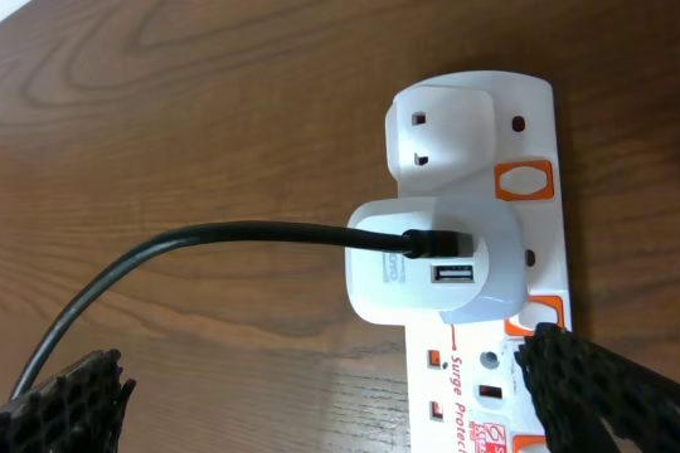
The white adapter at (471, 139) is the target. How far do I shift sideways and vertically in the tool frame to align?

Right 6.8cm, then up 3.3cm

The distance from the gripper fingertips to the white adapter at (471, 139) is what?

About 12.4cm

